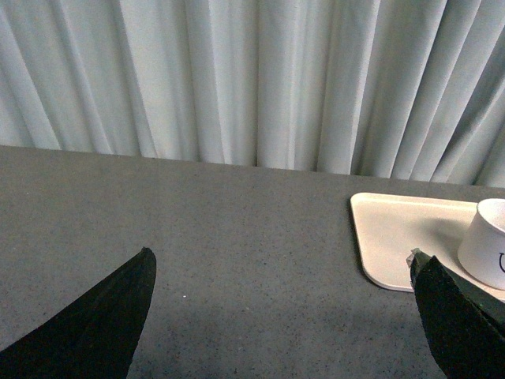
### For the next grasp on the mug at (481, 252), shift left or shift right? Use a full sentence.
Relative to my fingers, the mug at (481, 252) is on my right.

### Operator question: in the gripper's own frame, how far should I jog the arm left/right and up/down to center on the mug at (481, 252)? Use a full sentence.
The gripper should go 10.9 inches to the right and 7.3 inches down.

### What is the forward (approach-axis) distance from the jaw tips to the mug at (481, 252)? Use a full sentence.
The forward offset of the mug at (481, 252) from the gripper's fingertips along the gripper's axis is 8.7 inches.

